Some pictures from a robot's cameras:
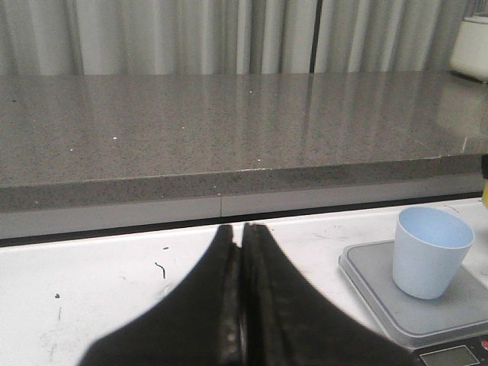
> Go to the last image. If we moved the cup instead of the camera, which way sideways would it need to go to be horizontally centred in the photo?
Left
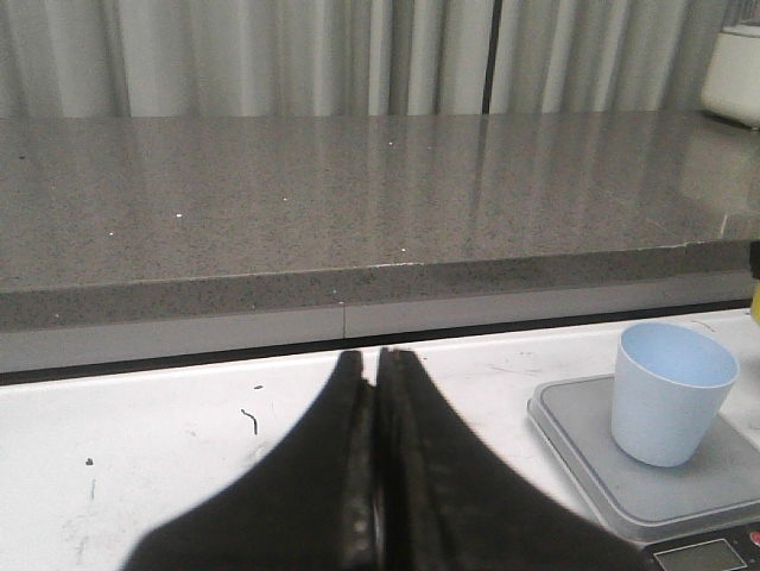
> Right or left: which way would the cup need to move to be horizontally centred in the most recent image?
Left
